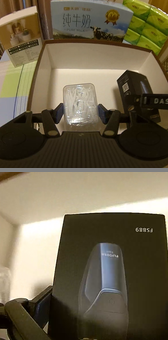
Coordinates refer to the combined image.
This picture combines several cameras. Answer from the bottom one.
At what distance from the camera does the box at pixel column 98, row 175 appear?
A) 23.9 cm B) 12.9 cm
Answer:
A
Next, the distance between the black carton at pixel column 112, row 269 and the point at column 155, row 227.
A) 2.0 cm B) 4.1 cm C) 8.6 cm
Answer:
B
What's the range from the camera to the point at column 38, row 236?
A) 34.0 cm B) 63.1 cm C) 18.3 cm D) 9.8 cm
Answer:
A
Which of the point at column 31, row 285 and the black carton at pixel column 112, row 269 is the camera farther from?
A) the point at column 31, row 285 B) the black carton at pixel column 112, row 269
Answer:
A
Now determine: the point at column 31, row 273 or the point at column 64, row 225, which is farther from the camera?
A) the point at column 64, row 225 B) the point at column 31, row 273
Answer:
B
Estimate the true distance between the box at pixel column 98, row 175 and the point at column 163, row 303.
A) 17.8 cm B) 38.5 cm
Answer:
A
